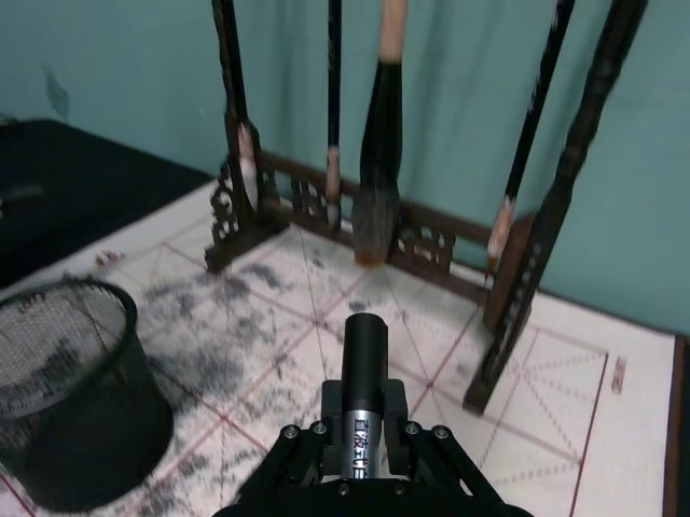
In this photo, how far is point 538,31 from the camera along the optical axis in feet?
0.936

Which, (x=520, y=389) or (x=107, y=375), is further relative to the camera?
(x=520, y=389)

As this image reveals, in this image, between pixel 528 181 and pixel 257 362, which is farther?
pixel 528 181

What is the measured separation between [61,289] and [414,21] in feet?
0.997

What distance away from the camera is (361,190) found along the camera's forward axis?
0.264 m

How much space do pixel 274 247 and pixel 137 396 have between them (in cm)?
21.6

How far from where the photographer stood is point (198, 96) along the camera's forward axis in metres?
0.494

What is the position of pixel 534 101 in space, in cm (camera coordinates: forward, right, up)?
(19.6, 8.9, 7.3)

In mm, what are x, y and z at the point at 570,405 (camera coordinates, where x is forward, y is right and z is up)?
(278, 150, -97)

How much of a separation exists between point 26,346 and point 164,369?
8.4cm

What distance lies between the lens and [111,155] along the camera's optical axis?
0.580 m

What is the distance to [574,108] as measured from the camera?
0.297m

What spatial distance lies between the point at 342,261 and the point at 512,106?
19.1 centimetres

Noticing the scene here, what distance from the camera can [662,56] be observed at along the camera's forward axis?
259mm

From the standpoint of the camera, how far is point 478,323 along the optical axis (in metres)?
0.337

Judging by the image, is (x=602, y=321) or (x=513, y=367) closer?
(x=513, y=367)

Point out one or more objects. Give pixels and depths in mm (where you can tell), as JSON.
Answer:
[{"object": "water-based marker", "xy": [364, 350]}, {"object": "pale label", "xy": [359, 430], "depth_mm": 151}]

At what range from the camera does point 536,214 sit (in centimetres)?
23.4
